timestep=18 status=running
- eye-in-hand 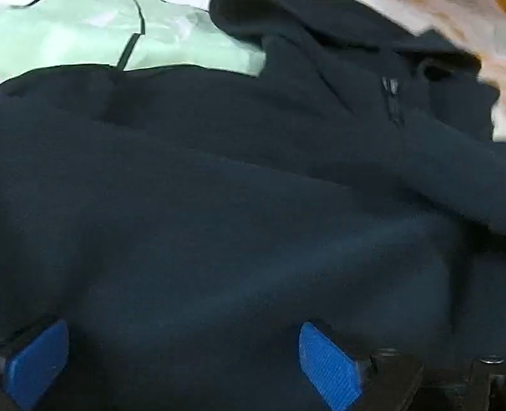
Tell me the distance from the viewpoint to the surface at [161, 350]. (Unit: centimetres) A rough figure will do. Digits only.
13

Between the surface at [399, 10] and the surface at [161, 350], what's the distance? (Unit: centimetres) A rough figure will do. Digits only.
56

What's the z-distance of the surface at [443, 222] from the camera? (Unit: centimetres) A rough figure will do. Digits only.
19

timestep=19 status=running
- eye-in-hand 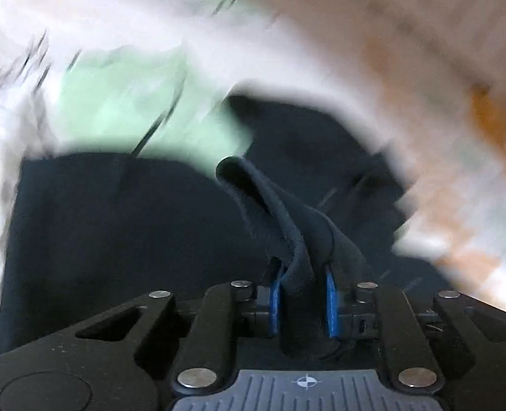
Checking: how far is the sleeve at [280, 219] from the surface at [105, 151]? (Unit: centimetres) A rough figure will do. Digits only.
19

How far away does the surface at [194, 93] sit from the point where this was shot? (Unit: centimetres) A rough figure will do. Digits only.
43

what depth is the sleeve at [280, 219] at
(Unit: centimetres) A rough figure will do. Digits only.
14

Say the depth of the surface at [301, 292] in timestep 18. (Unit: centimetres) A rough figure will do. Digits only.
16

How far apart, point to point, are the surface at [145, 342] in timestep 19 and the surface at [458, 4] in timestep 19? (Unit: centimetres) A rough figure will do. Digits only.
129

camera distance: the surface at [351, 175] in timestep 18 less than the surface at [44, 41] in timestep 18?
yes

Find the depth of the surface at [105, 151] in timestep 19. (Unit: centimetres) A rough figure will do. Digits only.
28

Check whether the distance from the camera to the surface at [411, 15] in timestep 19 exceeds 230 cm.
no

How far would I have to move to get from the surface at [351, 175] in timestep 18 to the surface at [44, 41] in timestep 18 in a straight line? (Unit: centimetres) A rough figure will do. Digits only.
20

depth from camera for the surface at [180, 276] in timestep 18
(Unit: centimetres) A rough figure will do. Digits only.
15

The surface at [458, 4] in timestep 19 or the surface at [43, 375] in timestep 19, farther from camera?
surface at [458, 4] in timestep 19

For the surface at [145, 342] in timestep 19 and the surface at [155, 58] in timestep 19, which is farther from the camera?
surface at [155, 58] in timestep 19

